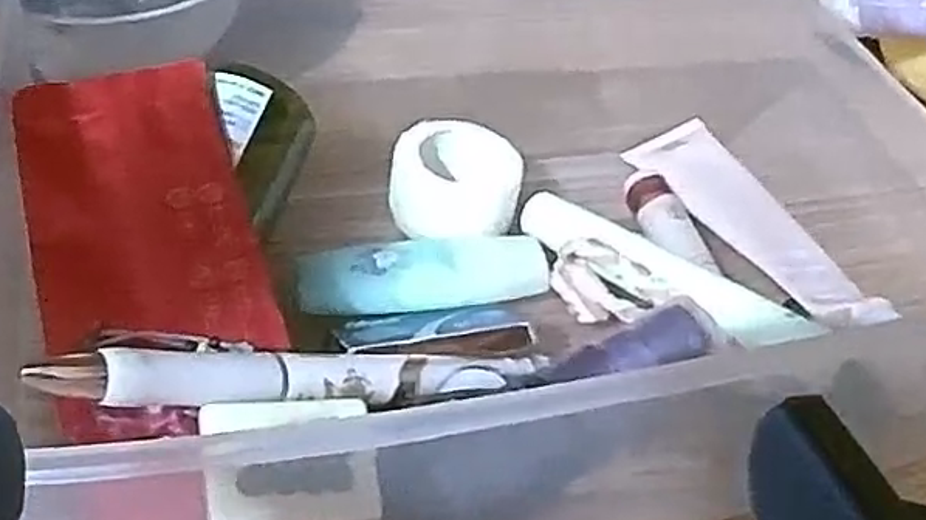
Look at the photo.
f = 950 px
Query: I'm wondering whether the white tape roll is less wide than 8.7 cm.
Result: yes
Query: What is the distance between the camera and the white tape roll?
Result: About 29.9 cm.
